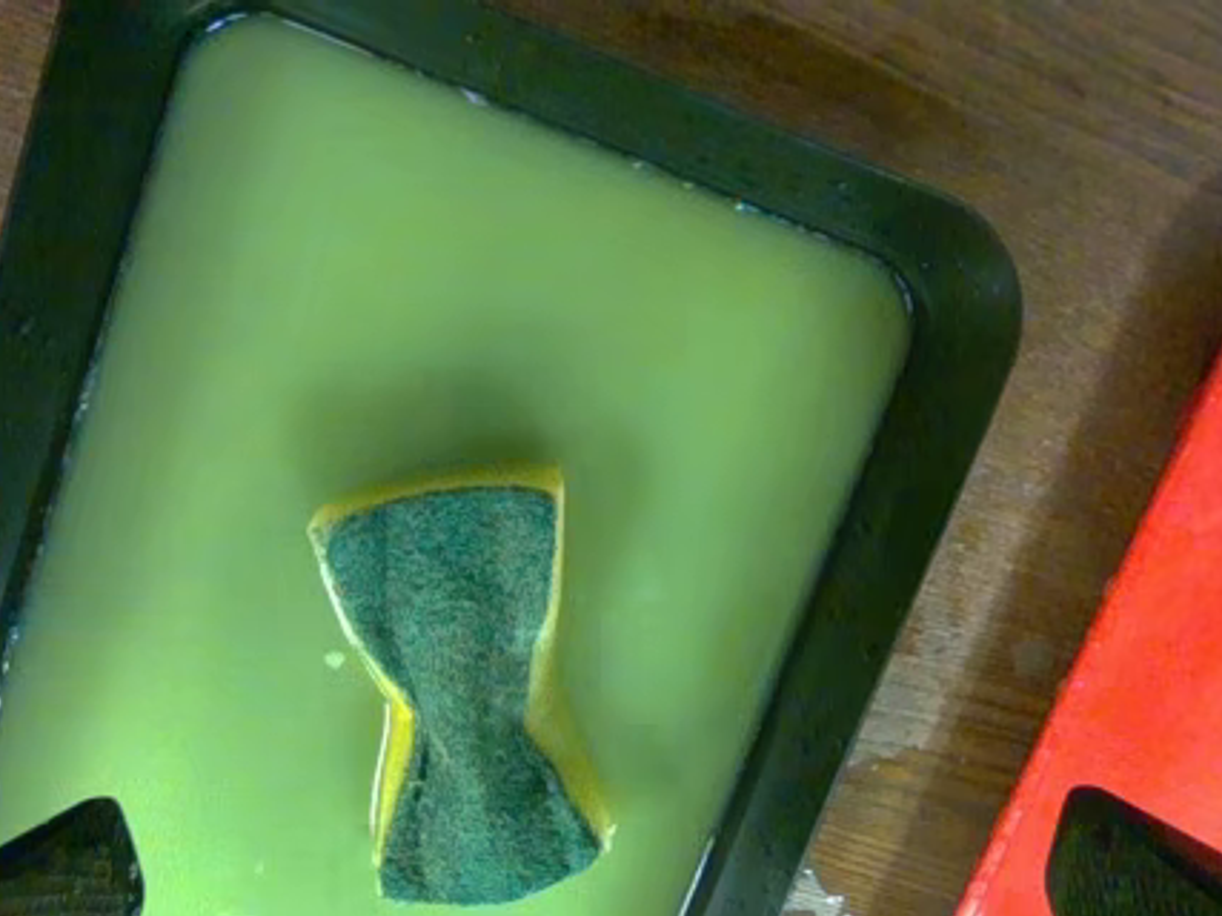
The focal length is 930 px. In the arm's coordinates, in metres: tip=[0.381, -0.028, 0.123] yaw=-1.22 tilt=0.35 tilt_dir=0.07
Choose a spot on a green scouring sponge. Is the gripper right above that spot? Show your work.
Green scouring sponge: at (436, 548)
Where the gripper would land: (548, 615)
Gap right in the picture ≈ -0.023 m
Gap up in the picture ≈ 0.015 m
Picture right, in the arm's axes = (cos(yaw), sin(yaw)) = (cos(-1.22), sin(-1.22)) = (0.344, -0.939)
Picture up, in the arm's axes = (-sin(yaw), cos(yaw)) = (0.939, 0.344)
Move = gap right · picture right + gap up · picture up = -0.023 · (0.344, -0.939) + 0.015 · (0.939, 0.344) = (0.006, 0.027) m
Target = tip + move = (0.381, -0.028) + (0.006, 0.027) = (0.387, -0.001) m
Length of the move = √(0.006² + 0.027²) = 0.028 m
Lined up (within 0.02 m)? 0.028 ≥ 0.02, so no
